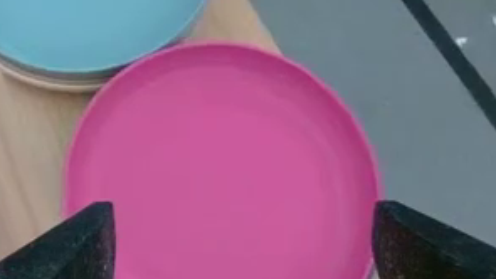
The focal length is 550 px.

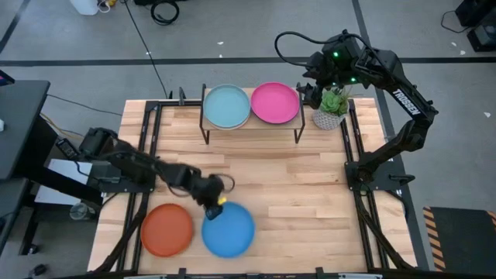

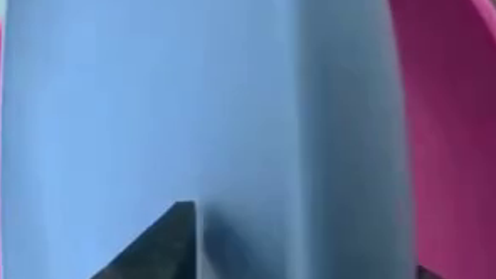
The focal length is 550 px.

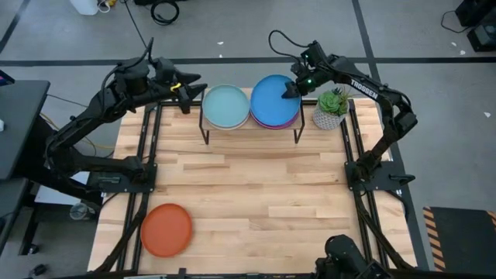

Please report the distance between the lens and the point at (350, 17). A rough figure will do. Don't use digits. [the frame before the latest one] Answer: six centimetres
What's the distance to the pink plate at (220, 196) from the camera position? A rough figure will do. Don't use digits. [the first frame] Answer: thirty-six centimetres
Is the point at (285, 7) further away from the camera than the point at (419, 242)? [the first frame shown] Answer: yes
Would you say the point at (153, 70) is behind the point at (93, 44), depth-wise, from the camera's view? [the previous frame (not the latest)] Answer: no
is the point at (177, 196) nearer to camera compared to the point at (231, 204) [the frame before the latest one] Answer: no
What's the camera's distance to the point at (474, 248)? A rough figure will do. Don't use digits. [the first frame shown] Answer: nine centimetres
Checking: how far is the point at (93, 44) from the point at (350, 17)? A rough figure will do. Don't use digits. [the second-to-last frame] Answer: twelve centimetres
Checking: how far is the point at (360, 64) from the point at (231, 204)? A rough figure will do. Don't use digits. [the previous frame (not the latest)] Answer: five centimetres
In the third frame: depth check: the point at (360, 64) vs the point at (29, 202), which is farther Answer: the point at (29, 202)
